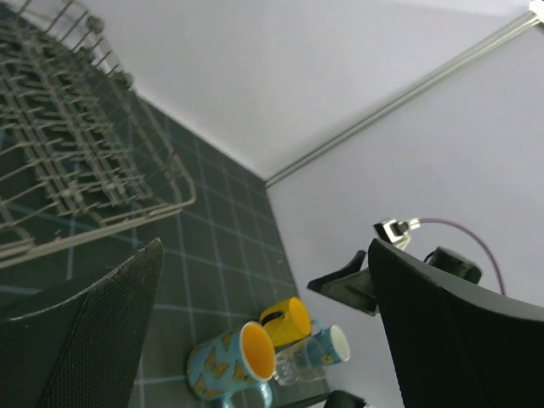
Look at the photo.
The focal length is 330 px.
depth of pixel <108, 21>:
25.7 in
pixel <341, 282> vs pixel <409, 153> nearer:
Pixel <341, 282>
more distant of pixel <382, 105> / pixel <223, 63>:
Pixel <382, 105>
